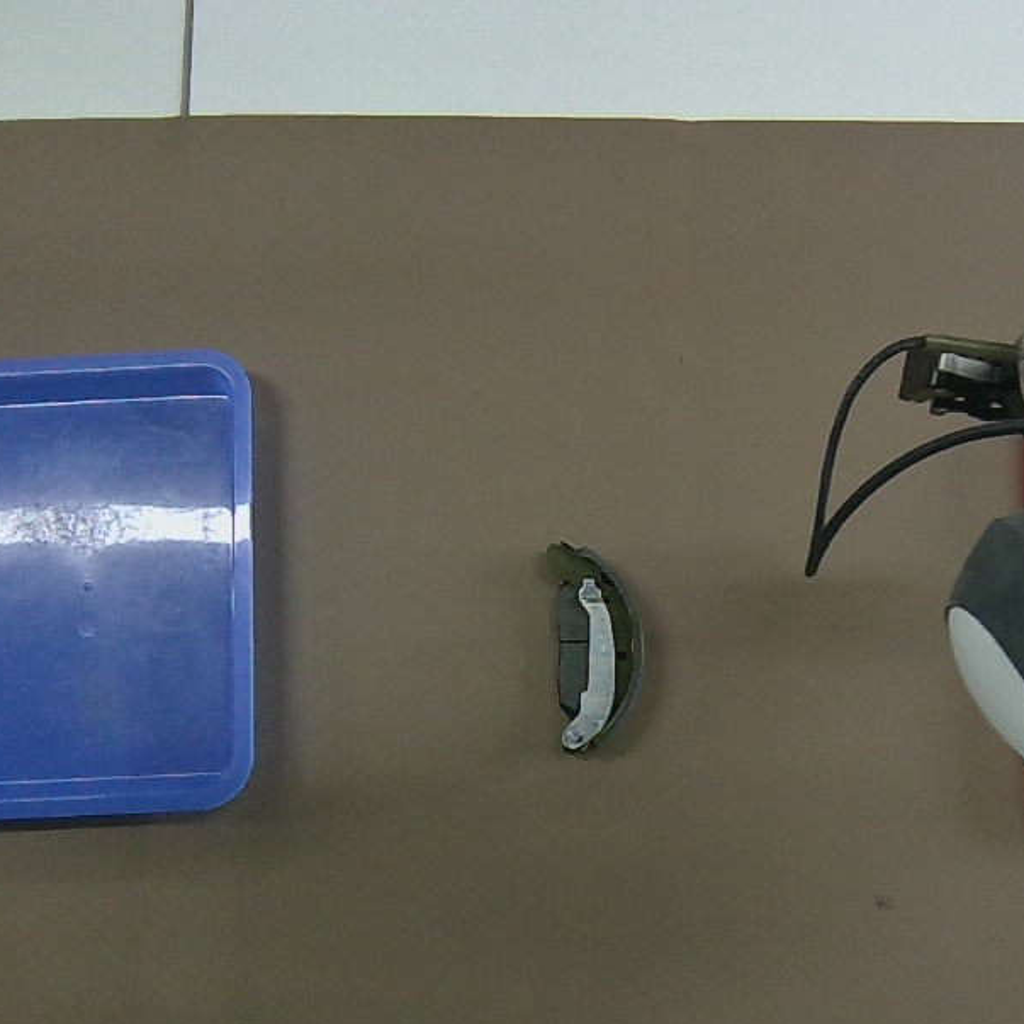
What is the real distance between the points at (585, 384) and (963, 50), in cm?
40.0
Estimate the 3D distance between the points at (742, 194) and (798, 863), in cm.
50.6
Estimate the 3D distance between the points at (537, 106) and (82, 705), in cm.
56.8
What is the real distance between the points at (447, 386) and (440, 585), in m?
0.15
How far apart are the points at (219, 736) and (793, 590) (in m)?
0.43
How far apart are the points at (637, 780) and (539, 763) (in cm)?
7.3
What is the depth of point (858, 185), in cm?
89.4
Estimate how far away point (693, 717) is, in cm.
84.8
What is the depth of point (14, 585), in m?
0.85
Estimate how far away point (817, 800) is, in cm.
84.2
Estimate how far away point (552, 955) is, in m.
0.83
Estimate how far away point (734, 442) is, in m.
0.88
